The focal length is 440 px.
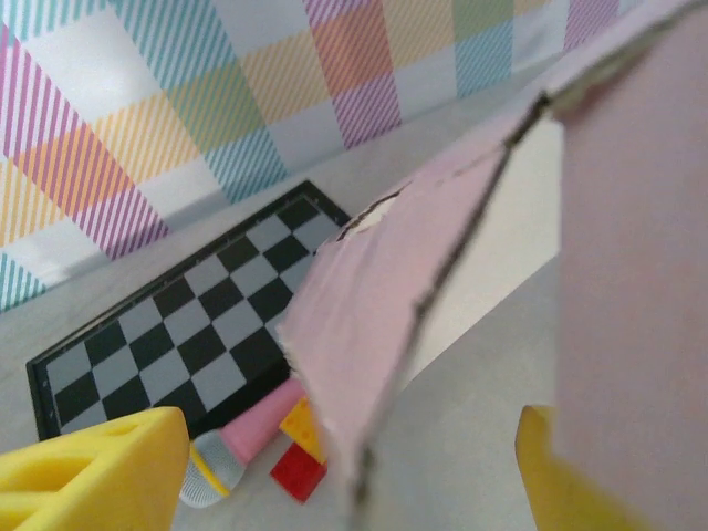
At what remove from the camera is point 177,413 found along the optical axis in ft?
0.294

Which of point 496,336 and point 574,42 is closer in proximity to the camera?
point 496,336

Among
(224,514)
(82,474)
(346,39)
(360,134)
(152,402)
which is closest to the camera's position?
(82,474)

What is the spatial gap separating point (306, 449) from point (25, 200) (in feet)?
1.416

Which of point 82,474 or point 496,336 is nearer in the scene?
point 82,474

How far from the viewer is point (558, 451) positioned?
7.6 cm

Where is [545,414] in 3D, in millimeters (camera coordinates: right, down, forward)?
(38, 28, 83)

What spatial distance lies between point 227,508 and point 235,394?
3.57 inches

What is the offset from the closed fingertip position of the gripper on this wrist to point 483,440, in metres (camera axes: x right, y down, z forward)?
(0.107, 0.102, 0.248)

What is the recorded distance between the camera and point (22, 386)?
477 millimetres

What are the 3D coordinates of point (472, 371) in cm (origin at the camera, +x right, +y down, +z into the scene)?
(10.9, 9.0, 37.6)

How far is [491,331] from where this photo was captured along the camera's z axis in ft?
1.293

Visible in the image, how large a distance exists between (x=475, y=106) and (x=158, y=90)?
0.400 metres

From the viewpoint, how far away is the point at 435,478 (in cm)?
33.3

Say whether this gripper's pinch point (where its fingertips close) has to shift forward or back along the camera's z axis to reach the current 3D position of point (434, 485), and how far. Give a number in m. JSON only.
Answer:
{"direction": "forward", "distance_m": 0.238}

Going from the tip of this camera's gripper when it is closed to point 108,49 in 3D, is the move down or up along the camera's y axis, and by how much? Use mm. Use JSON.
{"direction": "up", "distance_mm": 249}

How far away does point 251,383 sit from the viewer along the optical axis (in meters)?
0.373

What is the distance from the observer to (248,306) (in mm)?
421

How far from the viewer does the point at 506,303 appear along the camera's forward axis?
0.407m

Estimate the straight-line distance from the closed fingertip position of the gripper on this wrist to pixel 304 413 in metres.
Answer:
0.246

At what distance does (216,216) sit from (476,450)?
42.2cm

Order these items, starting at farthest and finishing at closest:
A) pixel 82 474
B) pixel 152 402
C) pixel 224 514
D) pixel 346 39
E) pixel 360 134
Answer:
1. pixel 360 134
2. pixel 346 39
3. pixel 152 402
4. pixel 224 514
5. pixel 82 474

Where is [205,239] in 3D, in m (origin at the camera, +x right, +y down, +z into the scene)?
(-0.182, -0.035, 0.554)

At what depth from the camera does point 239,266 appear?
45.6cm

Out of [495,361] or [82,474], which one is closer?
[82,474]

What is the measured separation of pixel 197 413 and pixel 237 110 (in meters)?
0.341

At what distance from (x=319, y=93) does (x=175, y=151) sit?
7.37 inches
